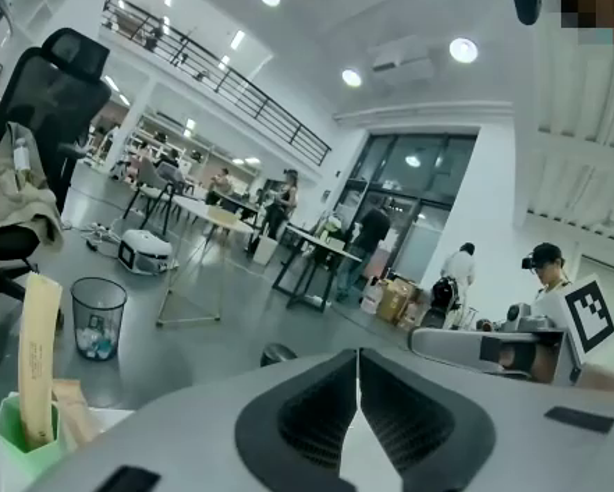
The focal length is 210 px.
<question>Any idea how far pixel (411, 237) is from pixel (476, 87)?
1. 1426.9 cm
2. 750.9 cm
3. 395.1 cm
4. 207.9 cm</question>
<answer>3</answer>
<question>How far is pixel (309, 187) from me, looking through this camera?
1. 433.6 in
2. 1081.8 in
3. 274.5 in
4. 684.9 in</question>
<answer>3</answer>
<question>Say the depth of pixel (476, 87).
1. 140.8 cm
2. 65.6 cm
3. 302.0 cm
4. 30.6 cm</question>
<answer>3</answer>
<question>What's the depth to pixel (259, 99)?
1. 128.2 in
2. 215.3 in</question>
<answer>2</answer>
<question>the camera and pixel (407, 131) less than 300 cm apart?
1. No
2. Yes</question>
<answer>1</answer>
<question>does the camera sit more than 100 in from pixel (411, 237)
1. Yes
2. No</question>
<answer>1</answer>
